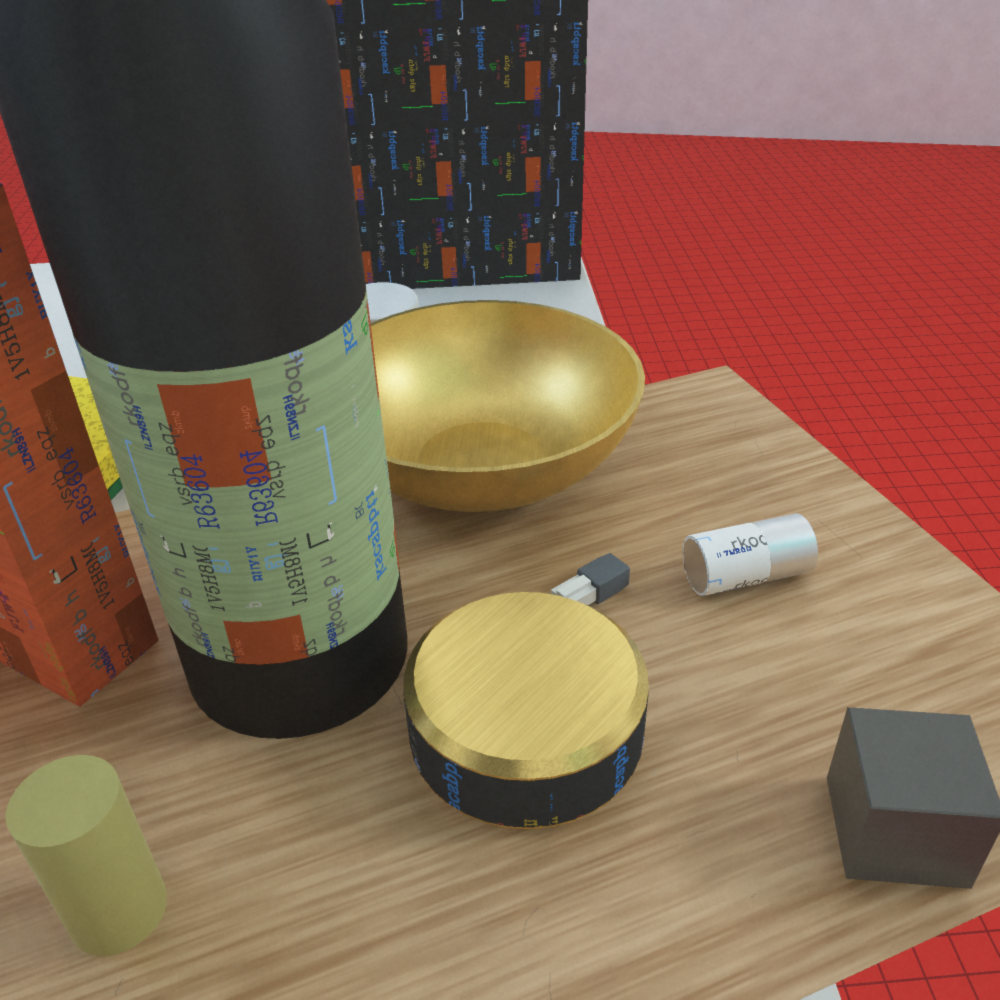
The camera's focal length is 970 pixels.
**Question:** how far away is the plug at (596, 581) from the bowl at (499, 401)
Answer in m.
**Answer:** 0.154 metres

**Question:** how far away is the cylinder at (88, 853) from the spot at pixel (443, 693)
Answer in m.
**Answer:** 0.116 metres

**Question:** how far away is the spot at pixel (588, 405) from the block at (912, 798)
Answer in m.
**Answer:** 0.263 metres

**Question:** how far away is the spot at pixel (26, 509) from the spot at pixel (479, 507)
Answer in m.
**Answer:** 0.181 metres

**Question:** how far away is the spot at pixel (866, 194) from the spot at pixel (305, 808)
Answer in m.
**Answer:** 2.837 metres

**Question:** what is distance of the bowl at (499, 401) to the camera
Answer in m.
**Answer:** 0.523 metres

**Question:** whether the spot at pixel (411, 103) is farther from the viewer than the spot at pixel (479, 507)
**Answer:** yes

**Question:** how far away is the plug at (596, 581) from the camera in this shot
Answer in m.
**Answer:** 0.402 metres

